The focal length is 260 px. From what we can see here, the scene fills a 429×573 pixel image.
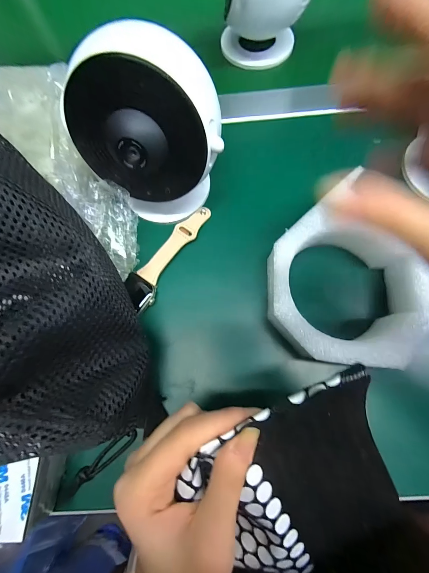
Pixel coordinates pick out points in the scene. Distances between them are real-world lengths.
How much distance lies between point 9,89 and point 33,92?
21mm

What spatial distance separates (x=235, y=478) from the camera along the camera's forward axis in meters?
0.122

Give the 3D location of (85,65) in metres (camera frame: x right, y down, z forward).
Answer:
(-0.072, -0.124, 0.143)

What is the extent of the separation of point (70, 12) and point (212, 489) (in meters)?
0.877

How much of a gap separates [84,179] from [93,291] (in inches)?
4.22

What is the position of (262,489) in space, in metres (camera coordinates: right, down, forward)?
(0.025, 0.107, 0.135)

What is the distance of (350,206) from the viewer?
0.295 ft

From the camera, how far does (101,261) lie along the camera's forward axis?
0.524 feet

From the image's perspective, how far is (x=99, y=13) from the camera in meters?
0.582

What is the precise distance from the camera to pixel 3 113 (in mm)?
219

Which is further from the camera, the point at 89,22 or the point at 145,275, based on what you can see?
the point at 89,22

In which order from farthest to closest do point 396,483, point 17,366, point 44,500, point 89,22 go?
1. point 89,22
2. point 396,483
3. point 44,500
4. point 17,366

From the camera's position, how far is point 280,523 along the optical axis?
13.7 cm

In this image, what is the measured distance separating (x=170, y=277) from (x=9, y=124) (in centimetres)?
19.0

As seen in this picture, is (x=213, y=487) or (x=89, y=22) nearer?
(x=213, y=487)

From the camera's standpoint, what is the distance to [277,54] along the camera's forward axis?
0.995 ft

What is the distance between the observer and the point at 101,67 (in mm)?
142

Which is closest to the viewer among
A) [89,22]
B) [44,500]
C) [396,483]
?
[44,500]

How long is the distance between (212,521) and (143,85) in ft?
0.747

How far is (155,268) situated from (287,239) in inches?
4.55

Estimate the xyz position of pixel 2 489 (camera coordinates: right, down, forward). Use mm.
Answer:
(-131, 125, 157)

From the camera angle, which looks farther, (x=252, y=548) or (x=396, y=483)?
(x=396, y=483)

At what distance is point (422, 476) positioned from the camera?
247 mm
